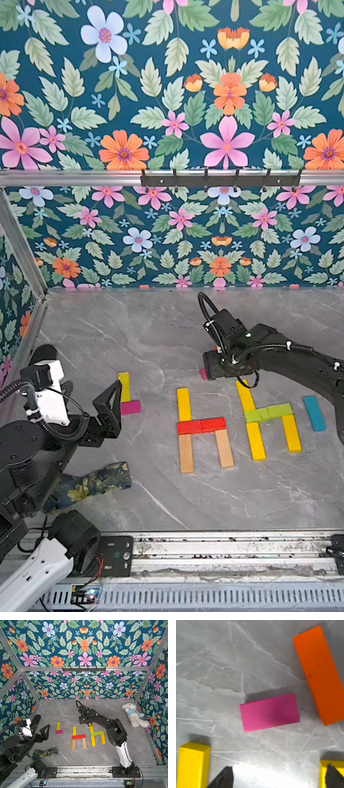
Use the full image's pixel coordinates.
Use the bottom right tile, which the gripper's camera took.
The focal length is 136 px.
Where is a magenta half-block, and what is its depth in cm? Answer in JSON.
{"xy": [269, 713], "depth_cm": 14.2}
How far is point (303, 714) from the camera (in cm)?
15.2
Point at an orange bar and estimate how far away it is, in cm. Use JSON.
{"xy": [322, 675], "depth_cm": 13.5}
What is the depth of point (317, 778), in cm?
15.2
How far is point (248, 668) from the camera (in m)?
0.158
